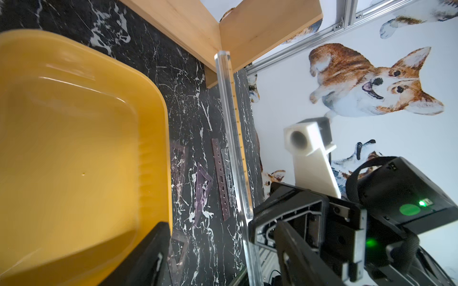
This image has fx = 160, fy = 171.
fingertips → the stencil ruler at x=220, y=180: 35cm
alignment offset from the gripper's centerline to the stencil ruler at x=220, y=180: 1cm to the left, then 20cm down
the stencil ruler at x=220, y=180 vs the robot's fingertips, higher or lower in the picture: higher
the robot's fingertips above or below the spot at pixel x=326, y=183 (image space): below
